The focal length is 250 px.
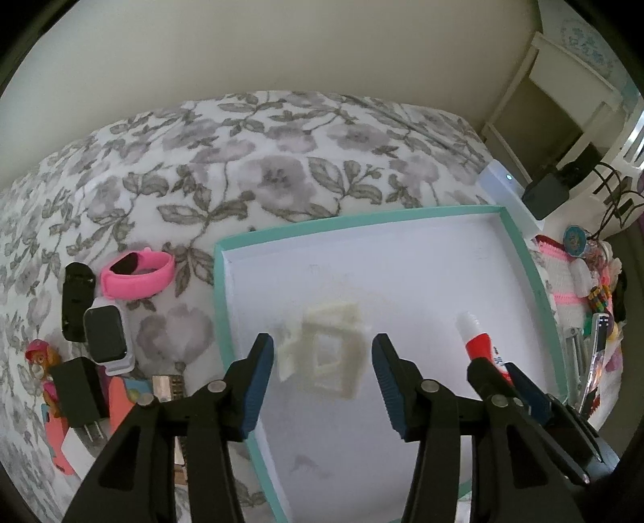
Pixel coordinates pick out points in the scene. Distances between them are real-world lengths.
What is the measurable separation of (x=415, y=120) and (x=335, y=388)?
0.38 meters

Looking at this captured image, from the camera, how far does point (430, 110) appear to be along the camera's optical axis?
0.33 metres

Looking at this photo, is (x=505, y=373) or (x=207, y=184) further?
(x=207, y=184)

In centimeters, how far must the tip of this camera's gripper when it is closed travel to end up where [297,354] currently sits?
4.1

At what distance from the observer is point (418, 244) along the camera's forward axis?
0.21 meters

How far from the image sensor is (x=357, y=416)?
15.2 centimetres

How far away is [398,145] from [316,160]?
0.392ft

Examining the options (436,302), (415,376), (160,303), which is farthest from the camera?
(436,302)

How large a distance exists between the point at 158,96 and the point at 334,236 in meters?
0.41

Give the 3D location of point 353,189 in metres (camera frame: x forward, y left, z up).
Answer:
(0.229, -0.031, 0.085)

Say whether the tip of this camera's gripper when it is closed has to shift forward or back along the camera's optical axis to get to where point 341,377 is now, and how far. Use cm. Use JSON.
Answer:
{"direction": "forward", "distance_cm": 3.0}

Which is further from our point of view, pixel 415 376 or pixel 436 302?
pixel 436 302

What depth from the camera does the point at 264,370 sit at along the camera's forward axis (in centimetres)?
9.1

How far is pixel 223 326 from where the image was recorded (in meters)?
0.14

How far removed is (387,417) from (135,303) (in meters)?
0.22

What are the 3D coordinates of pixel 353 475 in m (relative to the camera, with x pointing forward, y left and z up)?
(0.134, -0.023, -0.142)

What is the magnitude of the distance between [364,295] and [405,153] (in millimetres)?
196

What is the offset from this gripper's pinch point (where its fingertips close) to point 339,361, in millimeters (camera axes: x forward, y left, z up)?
(32, -13, -23)

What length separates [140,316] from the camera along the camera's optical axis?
160 mm

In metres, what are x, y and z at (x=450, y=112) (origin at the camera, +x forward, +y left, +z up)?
(0.371, -0.264, 0.335)

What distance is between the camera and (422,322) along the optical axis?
0.18 metres

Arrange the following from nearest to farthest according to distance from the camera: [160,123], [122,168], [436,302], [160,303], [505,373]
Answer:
[505,373], [160,303], [436,302], [122,168], [160,123]

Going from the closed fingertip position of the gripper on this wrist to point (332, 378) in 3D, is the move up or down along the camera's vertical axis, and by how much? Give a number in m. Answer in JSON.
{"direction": "down", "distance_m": 0.035}

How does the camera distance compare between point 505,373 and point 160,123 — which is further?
point 160,123

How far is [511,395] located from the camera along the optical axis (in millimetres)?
89

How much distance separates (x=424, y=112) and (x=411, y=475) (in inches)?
19.13

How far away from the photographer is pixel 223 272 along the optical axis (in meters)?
0.15
